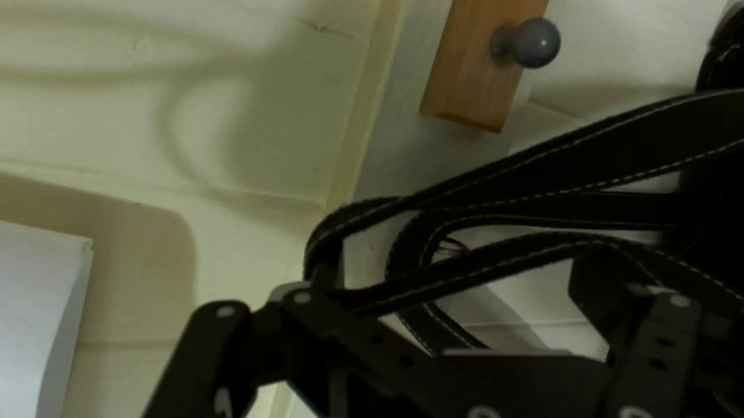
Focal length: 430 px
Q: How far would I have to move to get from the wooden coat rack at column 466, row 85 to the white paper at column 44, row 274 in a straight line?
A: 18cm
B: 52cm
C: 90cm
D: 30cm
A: A
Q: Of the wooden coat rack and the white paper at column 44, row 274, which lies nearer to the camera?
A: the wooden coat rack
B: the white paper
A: B
